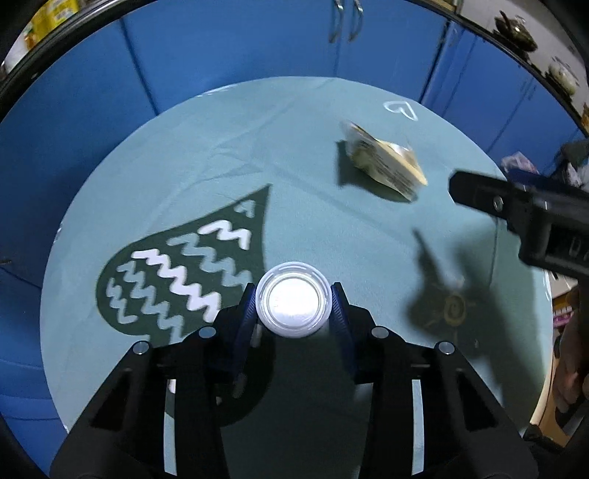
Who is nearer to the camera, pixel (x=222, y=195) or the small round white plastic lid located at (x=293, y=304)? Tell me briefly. The small round white plastic lid located at (x=293, y=304) is in front.
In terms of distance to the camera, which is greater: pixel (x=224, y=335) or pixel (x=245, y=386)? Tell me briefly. It would be pixel (x=245, y=386).
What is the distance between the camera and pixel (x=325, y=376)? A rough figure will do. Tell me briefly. Around 109 millimetres.
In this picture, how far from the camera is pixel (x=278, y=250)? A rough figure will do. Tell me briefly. Its depth is about 143 millimetres.
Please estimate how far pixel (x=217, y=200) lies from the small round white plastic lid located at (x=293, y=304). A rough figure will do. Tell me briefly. ~95 millimetres
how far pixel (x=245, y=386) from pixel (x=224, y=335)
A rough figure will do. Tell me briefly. roughly 53 millimetres
